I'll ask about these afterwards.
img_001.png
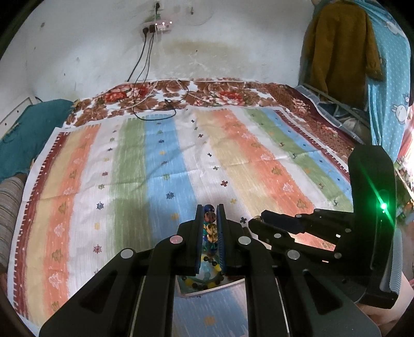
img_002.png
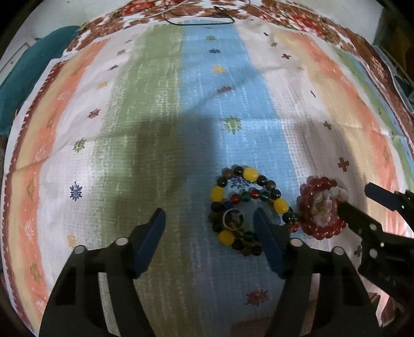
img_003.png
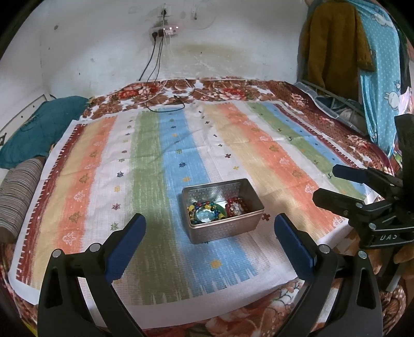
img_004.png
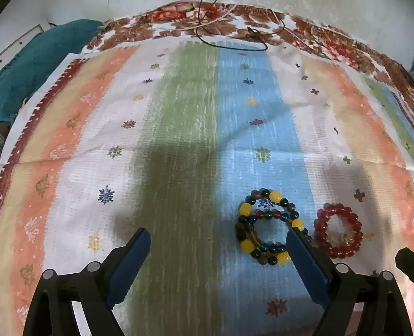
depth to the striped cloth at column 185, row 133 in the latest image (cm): 24.0
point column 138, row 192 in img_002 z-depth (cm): 13.9
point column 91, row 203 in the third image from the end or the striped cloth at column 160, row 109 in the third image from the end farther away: striped cloth at column 160, row 109 in the third image from the end
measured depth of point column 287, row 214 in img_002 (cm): 12.0
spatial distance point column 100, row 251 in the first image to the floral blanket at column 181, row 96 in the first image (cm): 79.9
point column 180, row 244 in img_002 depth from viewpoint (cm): 12.4
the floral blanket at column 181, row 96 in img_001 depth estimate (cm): 79.3
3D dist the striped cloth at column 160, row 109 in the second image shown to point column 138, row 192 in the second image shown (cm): 9.9
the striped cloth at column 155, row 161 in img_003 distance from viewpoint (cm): 45.8
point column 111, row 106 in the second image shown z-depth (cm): 17.5
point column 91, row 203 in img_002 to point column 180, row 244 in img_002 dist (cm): 10.3
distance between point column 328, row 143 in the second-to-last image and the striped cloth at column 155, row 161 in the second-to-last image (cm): 78.3
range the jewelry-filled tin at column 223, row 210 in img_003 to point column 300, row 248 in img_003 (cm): 27.7
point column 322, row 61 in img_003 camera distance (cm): 78.4
